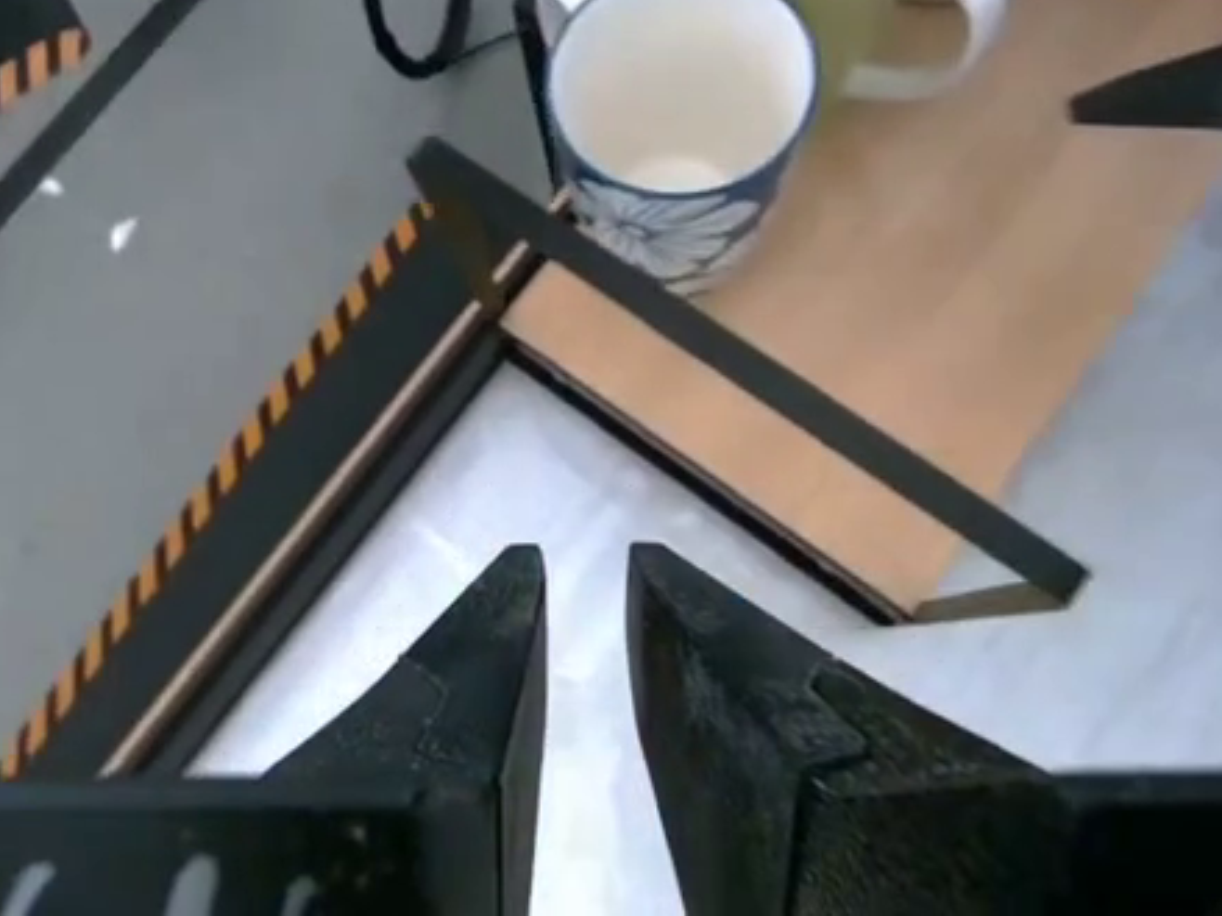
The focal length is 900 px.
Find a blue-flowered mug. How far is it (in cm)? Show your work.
Position in the image: (686, 54)
Endpoints: (552, 128), (805, 128)
Apparent size = 805 - 552 = 253 px
Actual size ~ 7.6 cm
Depth = focal length * actual size / apparent size = 900 * 7.6 / 253 = 27.0 cm
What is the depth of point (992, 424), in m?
0.337
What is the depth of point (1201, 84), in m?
0.243
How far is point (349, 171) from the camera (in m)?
1.433
